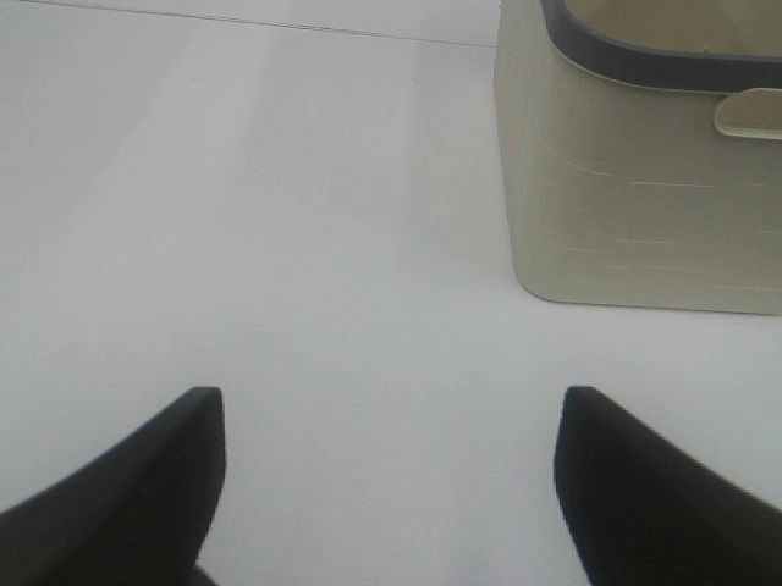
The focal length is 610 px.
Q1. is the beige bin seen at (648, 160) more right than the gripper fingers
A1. Yes

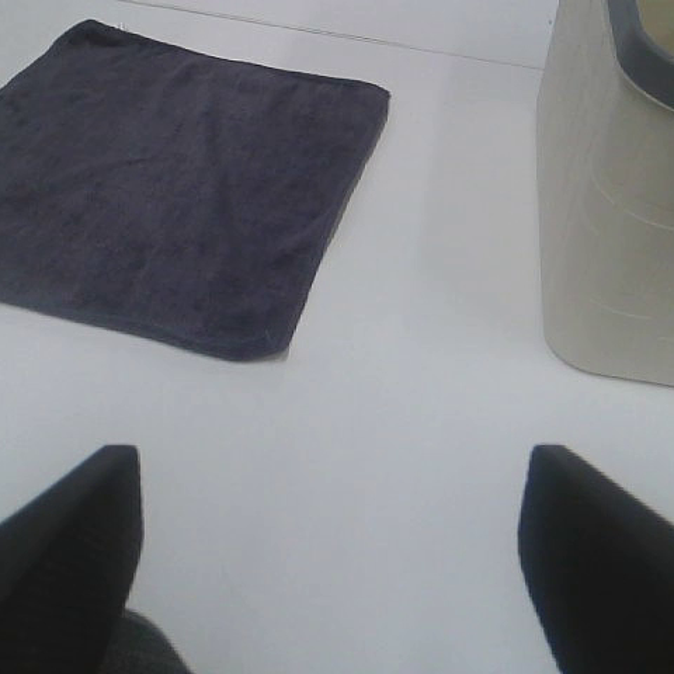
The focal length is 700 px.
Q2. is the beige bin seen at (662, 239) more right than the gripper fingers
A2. Yes

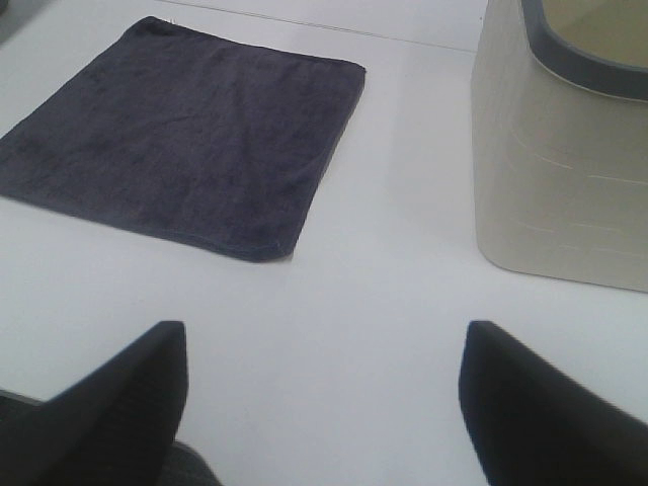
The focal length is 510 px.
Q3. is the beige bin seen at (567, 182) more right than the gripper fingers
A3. Yes

